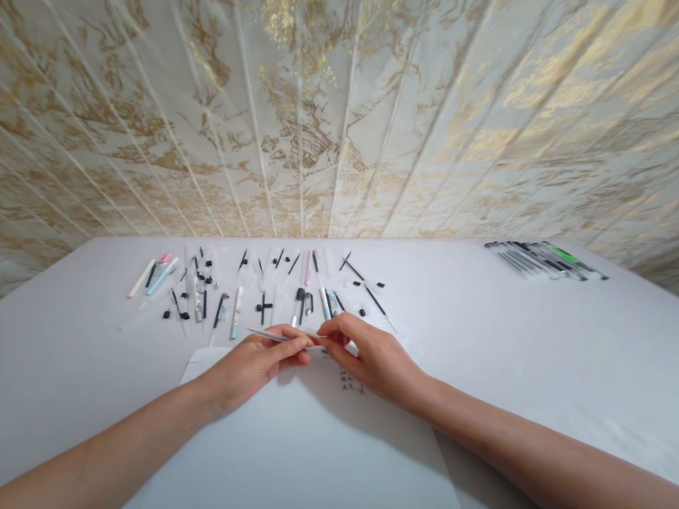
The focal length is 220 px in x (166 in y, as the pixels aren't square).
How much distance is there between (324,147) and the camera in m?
0.36

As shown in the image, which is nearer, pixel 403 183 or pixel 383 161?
pixel 383 161

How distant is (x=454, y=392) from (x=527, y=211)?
1.820 feet

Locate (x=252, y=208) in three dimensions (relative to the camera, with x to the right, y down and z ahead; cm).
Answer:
(-18.5, -13.1, 44.6)

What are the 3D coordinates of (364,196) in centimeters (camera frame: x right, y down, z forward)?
(4.4, -15.1, 45.7)

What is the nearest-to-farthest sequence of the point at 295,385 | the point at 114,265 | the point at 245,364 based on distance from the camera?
1. the point at 245,364
2. the point at 295,385
3. the point at 114,265

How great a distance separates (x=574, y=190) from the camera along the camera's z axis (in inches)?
22.01

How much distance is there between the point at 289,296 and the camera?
382 millimetres

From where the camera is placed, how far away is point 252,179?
38.6 cm

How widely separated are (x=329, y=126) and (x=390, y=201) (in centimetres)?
21.5

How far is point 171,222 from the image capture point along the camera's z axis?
1.471 feet

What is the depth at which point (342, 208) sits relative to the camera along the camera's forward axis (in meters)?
0.48

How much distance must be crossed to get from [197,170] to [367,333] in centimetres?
43.3

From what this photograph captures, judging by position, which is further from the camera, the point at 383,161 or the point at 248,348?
the point at 383,161

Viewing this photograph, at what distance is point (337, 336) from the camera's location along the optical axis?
28.2cm

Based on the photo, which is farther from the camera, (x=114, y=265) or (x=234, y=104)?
(x=114, y=265)

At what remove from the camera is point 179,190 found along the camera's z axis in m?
0.38

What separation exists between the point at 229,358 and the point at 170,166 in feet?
1.38

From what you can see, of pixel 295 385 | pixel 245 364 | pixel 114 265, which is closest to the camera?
pixel 245 364

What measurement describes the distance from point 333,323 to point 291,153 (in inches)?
13.71

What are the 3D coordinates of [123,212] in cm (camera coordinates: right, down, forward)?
(-47.2, -12.4, 40.6)

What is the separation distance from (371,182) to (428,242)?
0.28 m

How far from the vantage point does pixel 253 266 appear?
0.43m
